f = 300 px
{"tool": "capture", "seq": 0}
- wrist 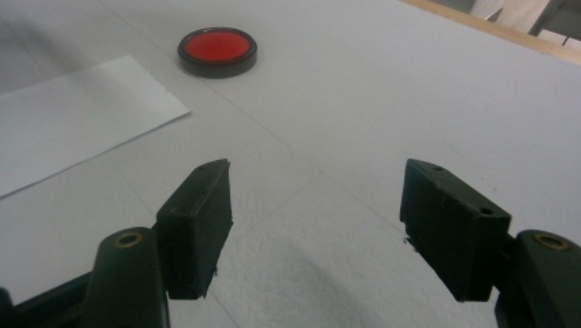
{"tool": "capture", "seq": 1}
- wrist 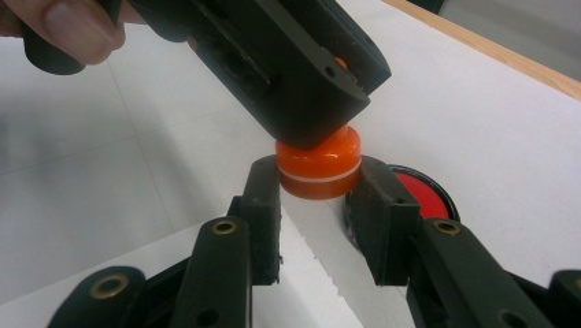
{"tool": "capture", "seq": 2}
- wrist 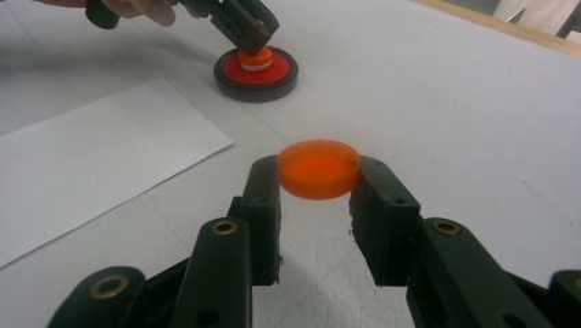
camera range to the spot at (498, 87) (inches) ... 10.1
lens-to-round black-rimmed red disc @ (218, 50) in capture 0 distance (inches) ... 10.1
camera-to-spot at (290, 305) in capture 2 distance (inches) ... 5.2
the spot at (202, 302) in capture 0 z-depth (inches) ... 5.2
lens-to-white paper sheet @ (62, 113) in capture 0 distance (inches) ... 8.2
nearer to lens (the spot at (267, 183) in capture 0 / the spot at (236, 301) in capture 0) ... spot at (236, 301) in capture 0
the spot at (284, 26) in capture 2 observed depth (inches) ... 12.7
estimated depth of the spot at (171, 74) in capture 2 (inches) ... 10.0
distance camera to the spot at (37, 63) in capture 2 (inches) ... 10.2
